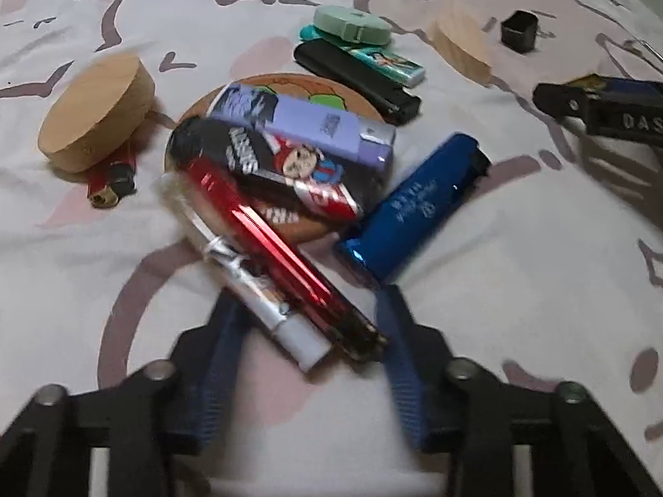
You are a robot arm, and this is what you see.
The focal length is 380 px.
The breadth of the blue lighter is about 2 centimeters.
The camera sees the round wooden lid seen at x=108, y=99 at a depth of 15 centimeters.
